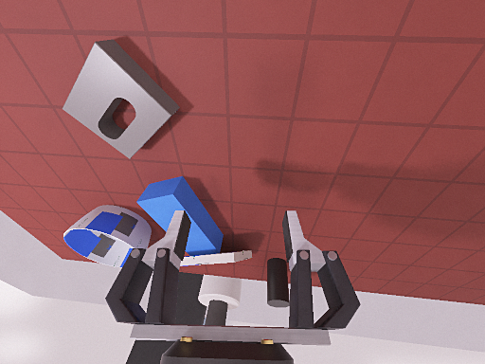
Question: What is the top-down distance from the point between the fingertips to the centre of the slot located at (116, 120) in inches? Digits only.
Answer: 4.2

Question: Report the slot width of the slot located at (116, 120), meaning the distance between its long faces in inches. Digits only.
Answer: 0.7

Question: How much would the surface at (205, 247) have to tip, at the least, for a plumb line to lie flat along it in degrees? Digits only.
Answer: 90

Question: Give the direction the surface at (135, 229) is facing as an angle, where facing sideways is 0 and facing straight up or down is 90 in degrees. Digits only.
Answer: 10

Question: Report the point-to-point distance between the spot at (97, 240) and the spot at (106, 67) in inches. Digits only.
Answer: 9.9

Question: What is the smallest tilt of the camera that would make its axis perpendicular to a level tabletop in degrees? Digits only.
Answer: 41

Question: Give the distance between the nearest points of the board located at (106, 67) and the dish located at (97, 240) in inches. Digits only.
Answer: 4.0

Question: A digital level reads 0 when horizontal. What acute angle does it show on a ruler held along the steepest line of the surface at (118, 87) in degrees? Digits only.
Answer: 0

